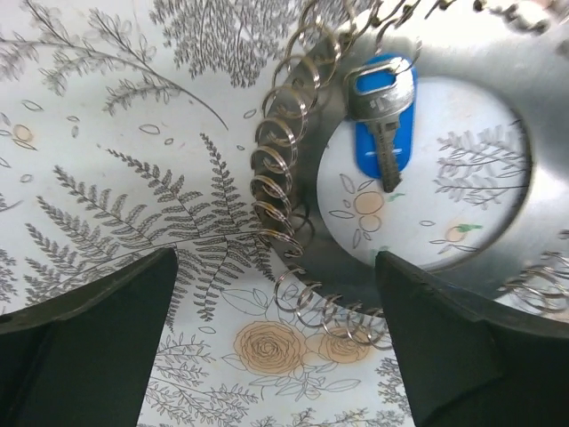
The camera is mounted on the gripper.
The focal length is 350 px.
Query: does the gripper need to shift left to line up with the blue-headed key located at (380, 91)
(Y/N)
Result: N
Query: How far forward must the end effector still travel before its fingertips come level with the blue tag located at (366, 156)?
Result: 28 millimeters
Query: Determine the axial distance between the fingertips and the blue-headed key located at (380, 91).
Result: 36 millimeters
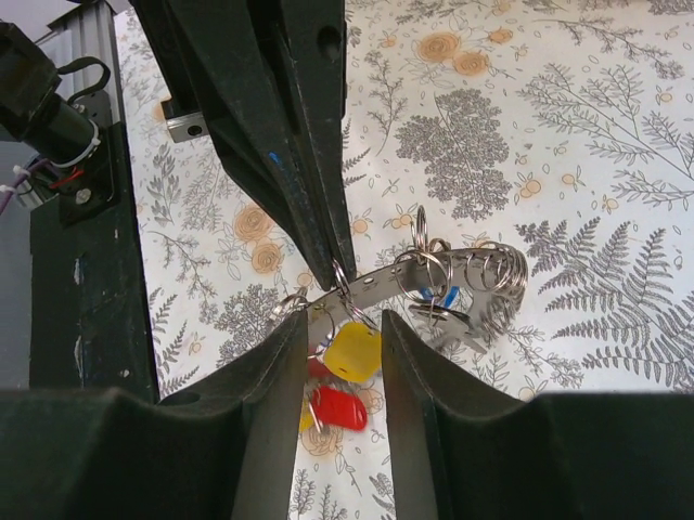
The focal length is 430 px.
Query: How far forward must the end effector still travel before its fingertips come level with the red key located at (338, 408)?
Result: 24 millimeters
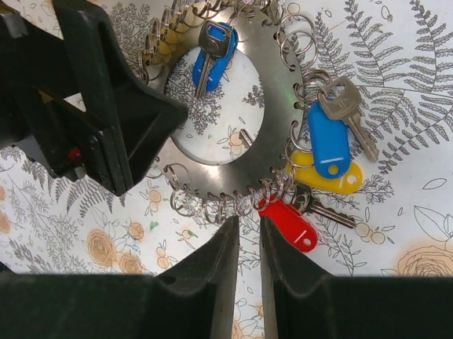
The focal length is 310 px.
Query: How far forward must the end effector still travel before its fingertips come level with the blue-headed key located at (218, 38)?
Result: 124 millimeters
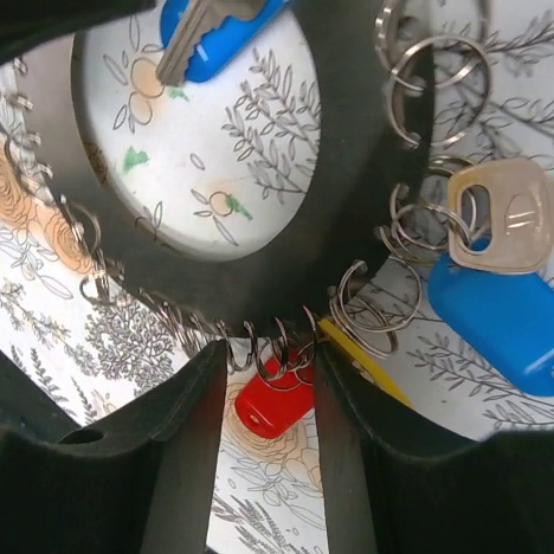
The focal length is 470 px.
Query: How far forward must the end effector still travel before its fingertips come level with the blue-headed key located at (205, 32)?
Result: 44 millimeters
